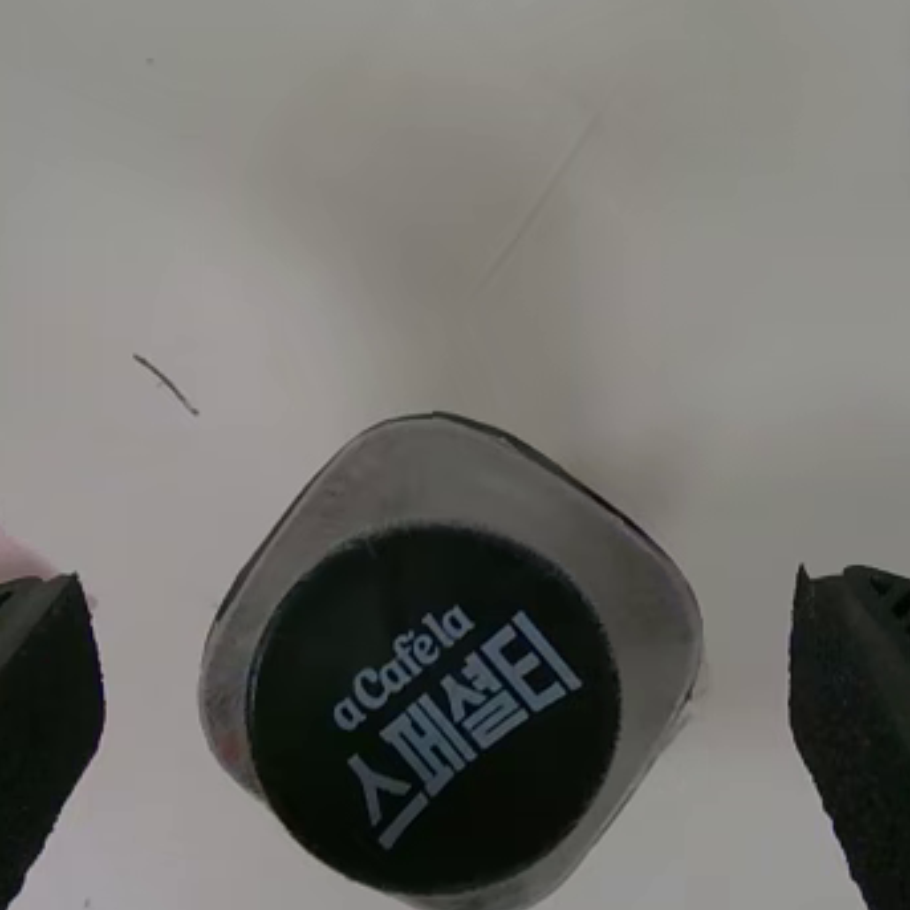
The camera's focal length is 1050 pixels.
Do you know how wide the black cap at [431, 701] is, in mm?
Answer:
38
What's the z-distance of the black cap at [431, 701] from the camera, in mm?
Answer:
106
